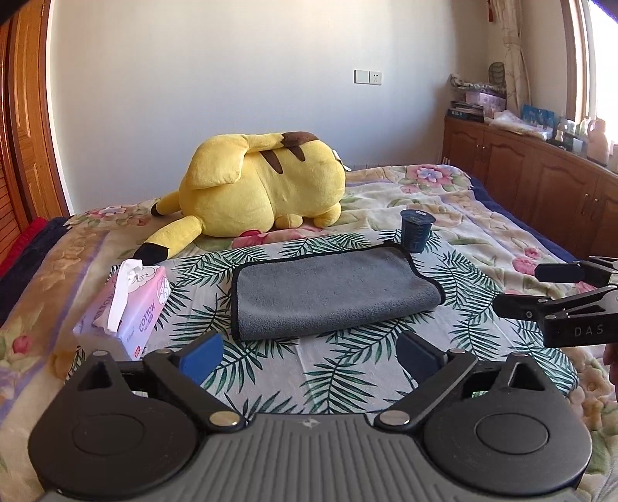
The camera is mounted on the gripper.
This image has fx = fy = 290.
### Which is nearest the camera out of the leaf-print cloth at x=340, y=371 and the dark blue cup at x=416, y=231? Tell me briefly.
The leaf-print cloth.

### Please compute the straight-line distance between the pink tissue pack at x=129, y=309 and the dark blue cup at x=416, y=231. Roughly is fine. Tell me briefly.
It comes to 461 millimeters.

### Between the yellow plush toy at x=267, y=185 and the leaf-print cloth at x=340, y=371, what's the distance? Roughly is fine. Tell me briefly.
I get 424 millimeters.

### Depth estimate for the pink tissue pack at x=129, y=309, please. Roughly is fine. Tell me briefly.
It's 297 millimeters away.

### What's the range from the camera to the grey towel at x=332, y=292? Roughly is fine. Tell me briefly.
I'd say 397 millimeters.

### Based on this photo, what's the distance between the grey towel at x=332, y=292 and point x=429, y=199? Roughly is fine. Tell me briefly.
I'd say 557 millimeters.

